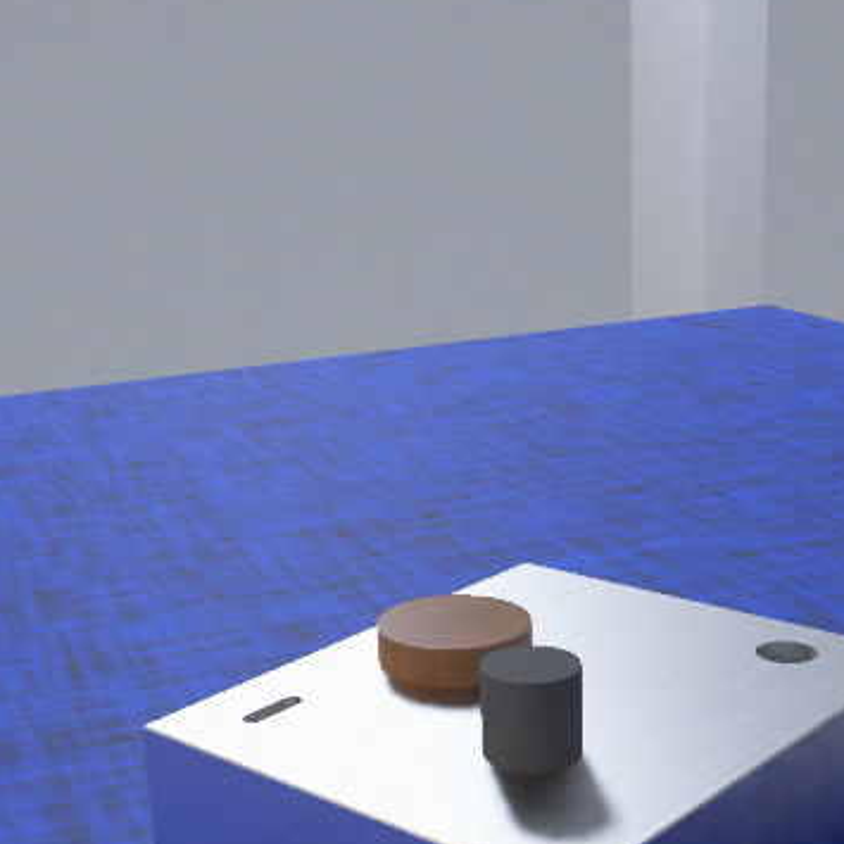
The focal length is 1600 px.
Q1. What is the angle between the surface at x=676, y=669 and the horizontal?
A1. approx. 0°

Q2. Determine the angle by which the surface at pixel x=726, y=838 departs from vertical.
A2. approx. 0°

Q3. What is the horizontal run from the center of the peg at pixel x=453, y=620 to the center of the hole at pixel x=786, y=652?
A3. approx. 70 mm

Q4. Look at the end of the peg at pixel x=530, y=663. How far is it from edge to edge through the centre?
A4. approx. 19 mm

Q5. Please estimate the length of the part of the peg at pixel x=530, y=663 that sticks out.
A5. approx. 18 mm

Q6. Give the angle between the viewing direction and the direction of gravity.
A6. approx. 77°

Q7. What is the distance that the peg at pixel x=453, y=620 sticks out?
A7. approx. 8 mm

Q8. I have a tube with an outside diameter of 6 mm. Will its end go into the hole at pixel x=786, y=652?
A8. yes

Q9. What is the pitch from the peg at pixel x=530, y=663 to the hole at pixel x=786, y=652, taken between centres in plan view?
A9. approx. 72 mm

